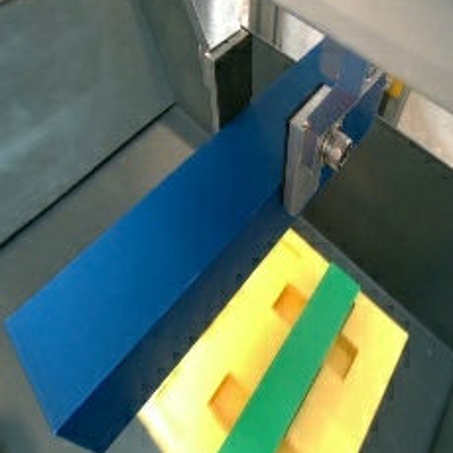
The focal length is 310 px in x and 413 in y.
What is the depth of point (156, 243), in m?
0.129
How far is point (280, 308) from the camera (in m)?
0.371
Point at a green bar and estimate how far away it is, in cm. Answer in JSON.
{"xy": [253, 442], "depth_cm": 26.3}
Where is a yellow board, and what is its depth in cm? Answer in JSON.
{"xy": [194, 412], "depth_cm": 29.7}
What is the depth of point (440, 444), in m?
0.328
